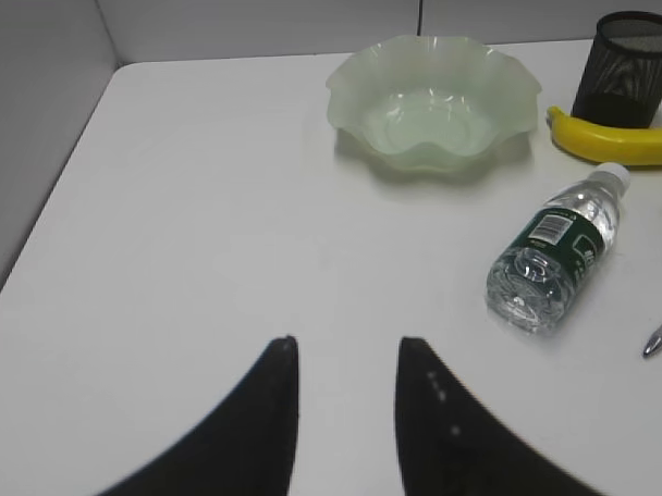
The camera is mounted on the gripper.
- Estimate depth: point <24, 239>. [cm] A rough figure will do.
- 50cm
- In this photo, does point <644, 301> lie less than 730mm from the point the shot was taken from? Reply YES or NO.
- YES
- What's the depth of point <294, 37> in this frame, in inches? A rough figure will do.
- 27in
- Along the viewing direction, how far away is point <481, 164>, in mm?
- 530mm
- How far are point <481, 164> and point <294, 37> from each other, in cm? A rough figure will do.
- 31cm
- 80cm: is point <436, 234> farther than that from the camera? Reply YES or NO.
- NO
